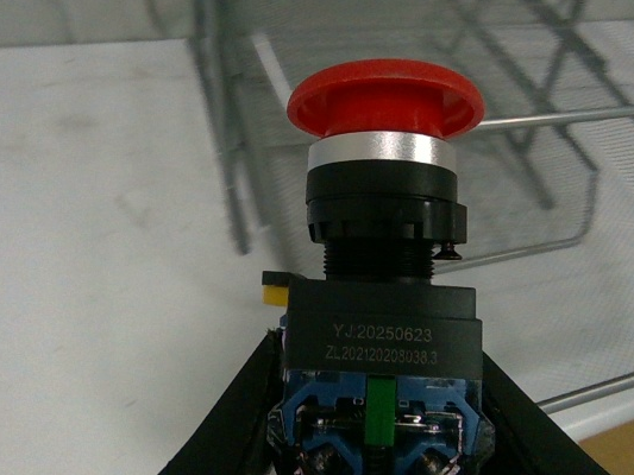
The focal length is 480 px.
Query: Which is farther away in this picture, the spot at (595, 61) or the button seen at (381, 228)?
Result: spot at (595, 61)
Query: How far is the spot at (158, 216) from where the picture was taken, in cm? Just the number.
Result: 36.6
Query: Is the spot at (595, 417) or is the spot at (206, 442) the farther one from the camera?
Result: spot at (595, 417)
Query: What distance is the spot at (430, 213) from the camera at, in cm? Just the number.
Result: 7.5
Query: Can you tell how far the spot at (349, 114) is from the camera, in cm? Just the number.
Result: 7.7
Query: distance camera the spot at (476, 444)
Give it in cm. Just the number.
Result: 7.2
